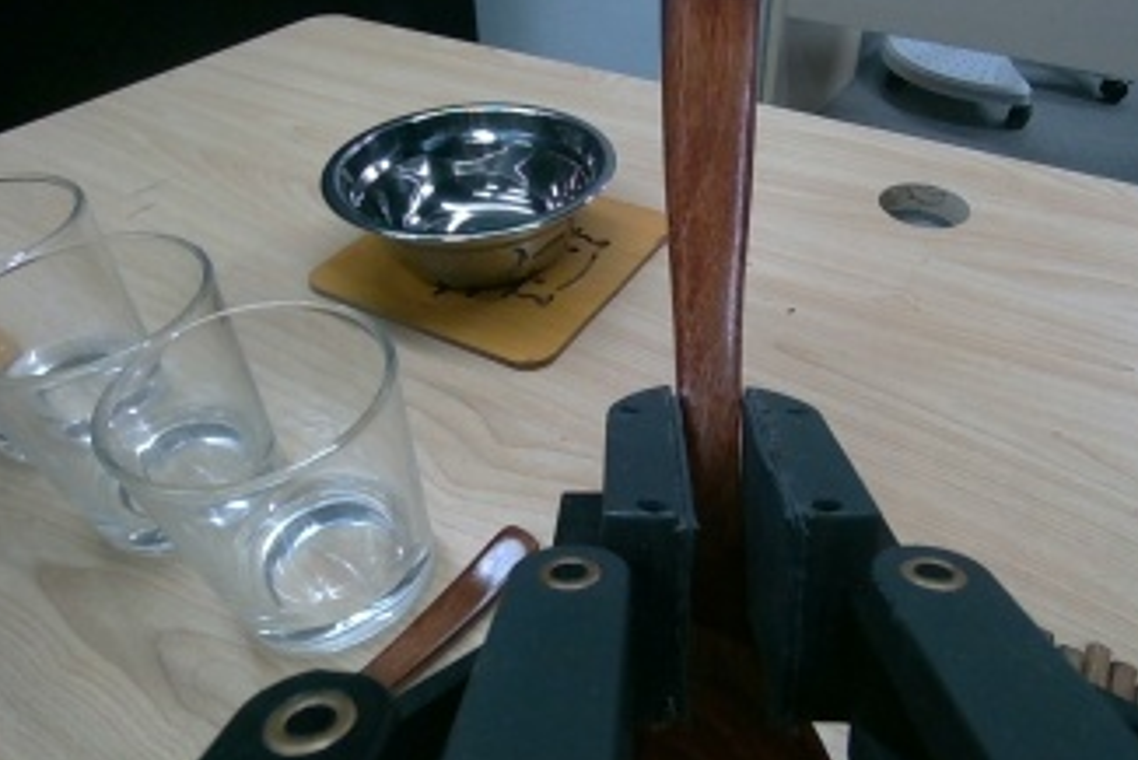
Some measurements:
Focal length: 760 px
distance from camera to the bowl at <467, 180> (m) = 0.389
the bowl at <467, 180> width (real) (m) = 0.119
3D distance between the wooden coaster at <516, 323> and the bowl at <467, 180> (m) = 0.098
